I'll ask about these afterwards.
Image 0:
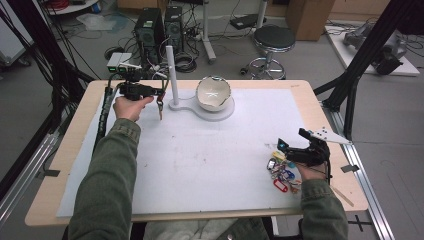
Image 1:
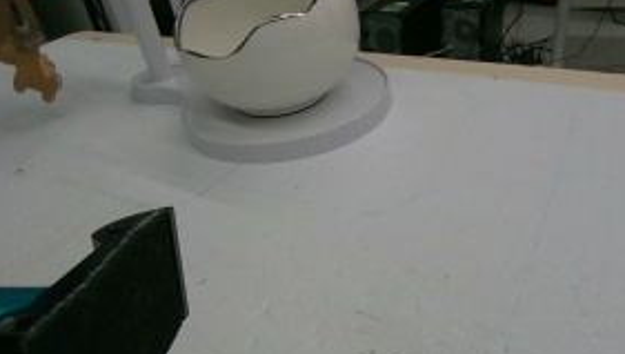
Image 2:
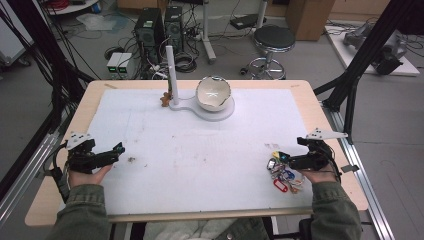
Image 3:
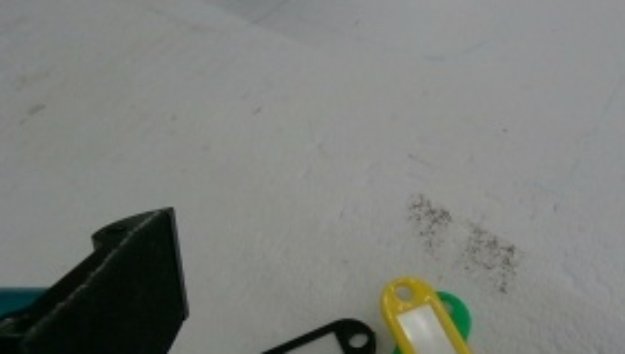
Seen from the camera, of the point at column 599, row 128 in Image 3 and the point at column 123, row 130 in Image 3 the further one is the point at column 123, row 130 in Image 3.
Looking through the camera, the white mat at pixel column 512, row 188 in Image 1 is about 11 inches away.
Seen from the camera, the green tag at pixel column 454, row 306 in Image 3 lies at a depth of 7 inches.
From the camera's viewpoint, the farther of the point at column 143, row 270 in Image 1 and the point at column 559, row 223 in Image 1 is the point at column 559, row 223 in Image 1.
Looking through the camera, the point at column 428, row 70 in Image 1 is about 18 inches away.
